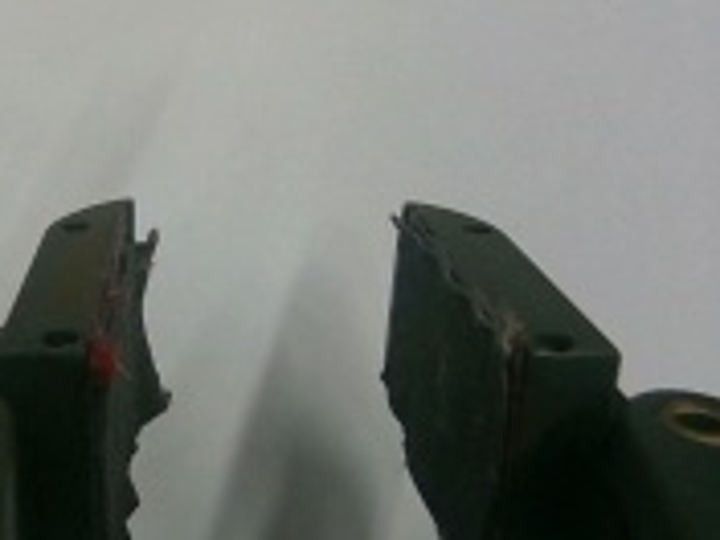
1. What's the camera's distance to the surface at column 38, row 288? A rough figure will do. Answer in a sentence.
Along the camera's viewing axis, the surface at column 38, row 288 is 8 centimeters out.
2. Distance of the surface at column 38, row 288 relative to the surface at column 251, row 419? A rough figure will do. Answer in a sentence.
In the real scene, the surface at column 251, row 419 and the surface at column 38, row 288 are separated by 5 centimeters, point to point.
3. Estimate the distance that separates the surface at column 546, row 349 and the surface at column 280, row 329. A rough figure will do. Answer in a sentence.
Going straight from the surface at column 546, row 349 to the surface at column 280, row 329 covers 6 centimeters.
4. What's the depth of the surface at column 693, row 280 in this frame? A rough figure will do. Answer in a sentence.
The photo places the surface at column 693, row 280 at a depth of 15 centimeters.
